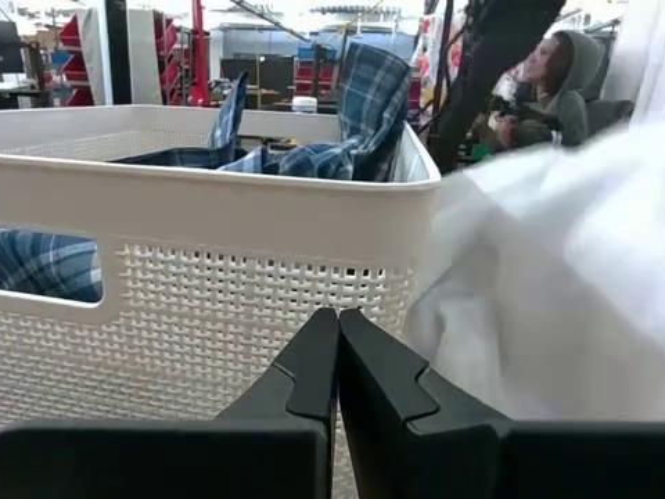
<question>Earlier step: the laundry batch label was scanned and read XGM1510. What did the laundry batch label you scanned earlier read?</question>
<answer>The laundry batch label read XGM1510.</answer>
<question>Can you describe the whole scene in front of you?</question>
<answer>A pale basket with a woven-look pattern fills much of the view, with blue plaid fabric inside it, and my dark gripper jaws are in front of it. Blurry white material is on the right. Behind them is a cluttered indoor workspace with red bins and a person in a hooded top.</answer>
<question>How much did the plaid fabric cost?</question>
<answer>I can't tell its price.</answer>
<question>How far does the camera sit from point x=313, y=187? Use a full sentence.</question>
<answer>Looking through the camera, point x=313, y=187 is about 128 mm away.</answer>
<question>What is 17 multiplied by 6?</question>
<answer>17 multiplied by 6 is 102.</answer>
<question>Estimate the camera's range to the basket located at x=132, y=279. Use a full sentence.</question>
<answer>In this image, the depth of the basket located at x=132, y=279 is roughly 143 mm.</answer>
